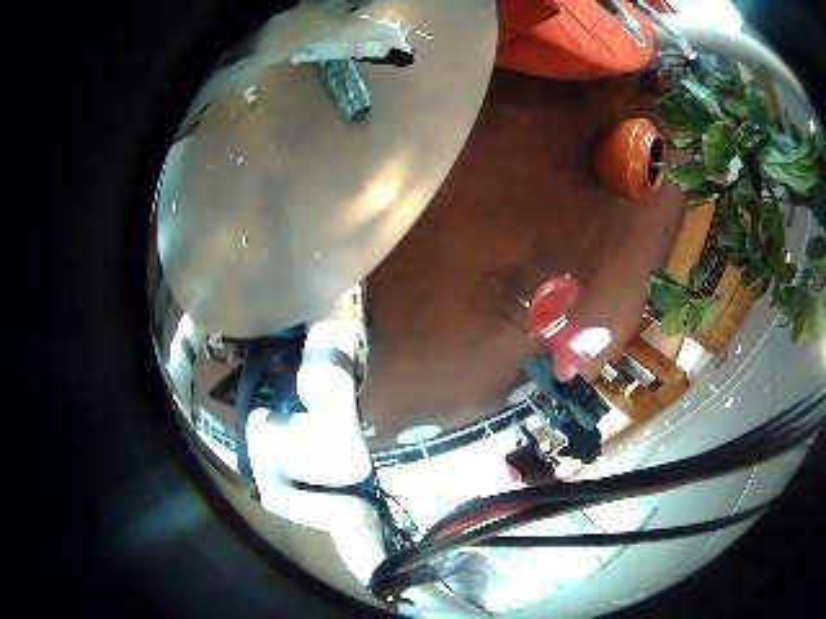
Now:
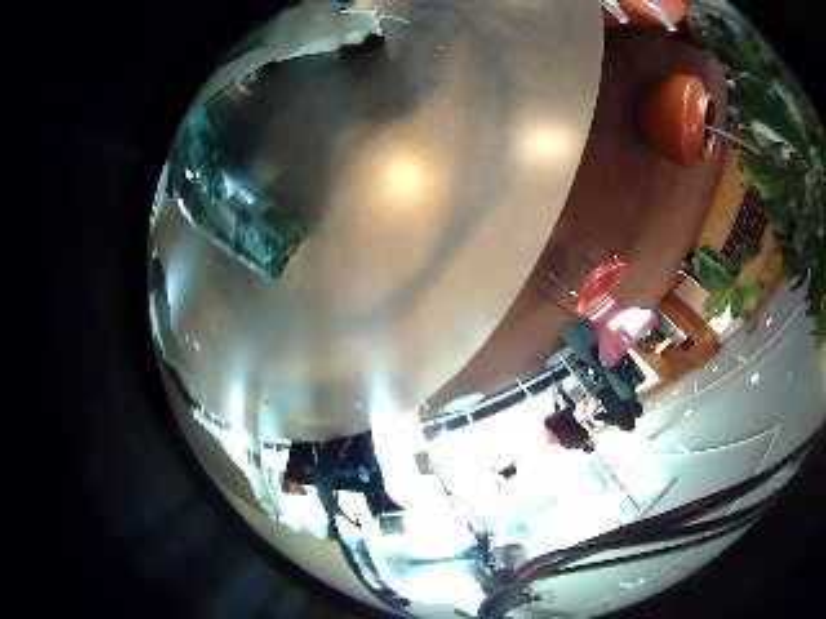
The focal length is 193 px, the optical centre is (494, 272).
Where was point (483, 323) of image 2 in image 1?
[418, 200]
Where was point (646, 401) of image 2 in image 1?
[617, 443]
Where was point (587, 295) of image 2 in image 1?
[541, 310]
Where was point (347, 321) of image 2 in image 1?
[357, 166]
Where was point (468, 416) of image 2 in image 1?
[424, 451]
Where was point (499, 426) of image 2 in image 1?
[457, 463]
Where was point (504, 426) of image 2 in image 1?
[463, 466]
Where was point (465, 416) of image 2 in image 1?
[421, 450]
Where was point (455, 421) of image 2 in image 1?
[410, 455]
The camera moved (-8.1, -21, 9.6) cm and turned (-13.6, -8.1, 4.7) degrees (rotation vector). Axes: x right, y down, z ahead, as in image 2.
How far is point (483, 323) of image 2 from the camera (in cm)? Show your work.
Same point in image 1: (418, 200)
Lens distortion: small
Corrected for the turn = (418, 200) rotated by (13.6, 8.1, -4.7) degrees = (433, 153)
Parallax in y = 153 - 323 = -170 px
Pixels from centre = 153 - 272 = -119 px
Depth = (focal length × move down - pixels from centre × move ahead) / parallax = (193 × (-21) - (-119) × 9.6) / (-170) = (-4053 - (-1142.4)) / (-170) = -2910.6 / (-170) = 17.1 cm
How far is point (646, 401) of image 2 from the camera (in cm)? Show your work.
Same point in image 1: (617, 443)
Lens distortion: too large to triangulate
Depth by eye ≈ 438.9 cm
